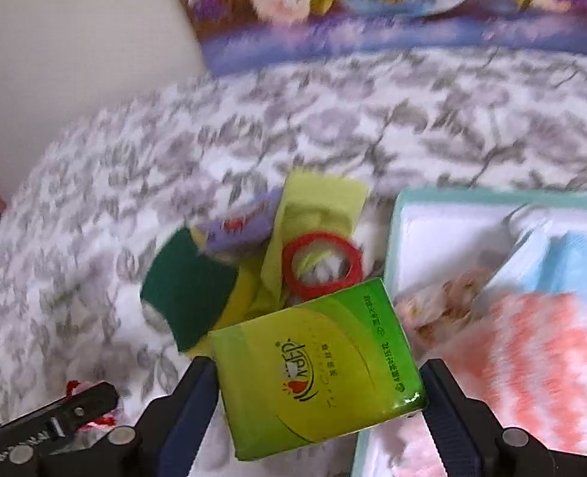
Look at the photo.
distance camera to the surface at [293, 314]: 12 cm.
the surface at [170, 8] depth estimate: 51 cm.
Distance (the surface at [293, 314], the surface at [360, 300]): 2 cm.
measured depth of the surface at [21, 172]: 105 cm.
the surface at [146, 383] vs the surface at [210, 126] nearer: The surface at [146, 383].
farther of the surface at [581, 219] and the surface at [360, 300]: The surface at [581, 219].
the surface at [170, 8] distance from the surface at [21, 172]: 94 cm.
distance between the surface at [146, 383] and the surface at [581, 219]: 37 cm.
